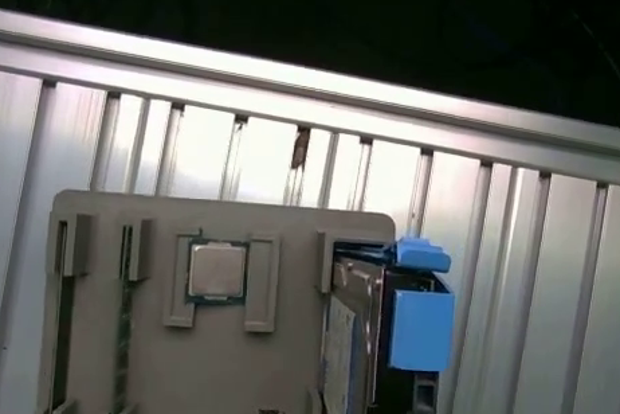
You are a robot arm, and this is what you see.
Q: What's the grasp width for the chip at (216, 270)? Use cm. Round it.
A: around 3 cm
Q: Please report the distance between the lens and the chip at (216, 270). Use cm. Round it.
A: around 31 cm
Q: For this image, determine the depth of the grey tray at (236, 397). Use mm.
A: around 321 mm
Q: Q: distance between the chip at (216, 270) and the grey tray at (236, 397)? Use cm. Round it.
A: around 8 cm
